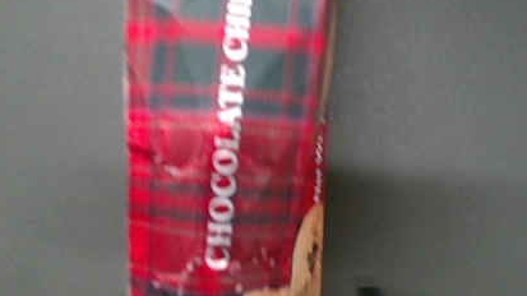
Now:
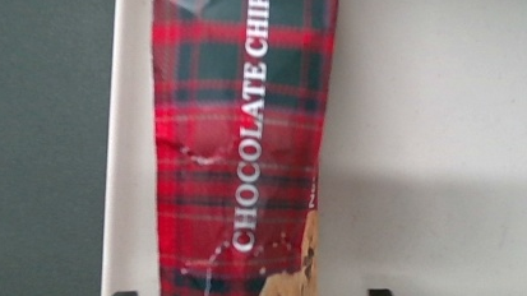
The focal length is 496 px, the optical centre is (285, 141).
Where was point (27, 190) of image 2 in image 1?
out of view
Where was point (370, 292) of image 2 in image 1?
on the gripper
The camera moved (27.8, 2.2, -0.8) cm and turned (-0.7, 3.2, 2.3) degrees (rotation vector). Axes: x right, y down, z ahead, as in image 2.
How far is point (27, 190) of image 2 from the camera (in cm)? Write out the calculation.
In image 1: out of view, so can't triangulate
Depth: about 17.9 cm
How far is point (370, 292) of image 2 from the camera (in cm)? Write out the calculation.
In image 1: it moves with the camera, so can't triangulate
Depth: about 14.5 cm
